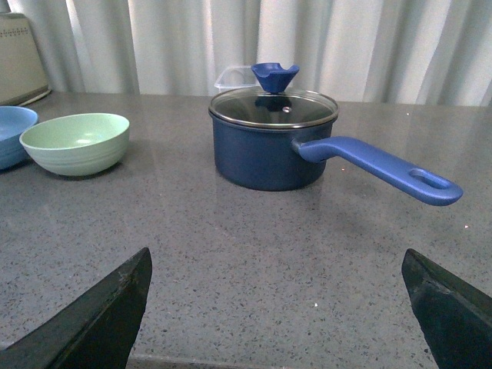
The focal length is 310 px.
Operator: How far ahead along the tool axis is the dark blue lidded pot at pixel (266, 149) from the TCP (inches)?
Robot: 10.1 in
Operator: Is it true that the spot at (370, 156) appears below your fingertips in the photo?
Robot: no
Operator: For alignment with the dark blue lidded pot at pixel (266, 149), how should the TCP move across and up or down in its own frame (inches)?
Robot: right 0.6 in, down 2.8 in
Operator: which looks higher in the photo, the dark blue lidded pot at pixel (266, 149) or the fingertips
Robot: the dark blue lidded pot at pixel (266, 149)
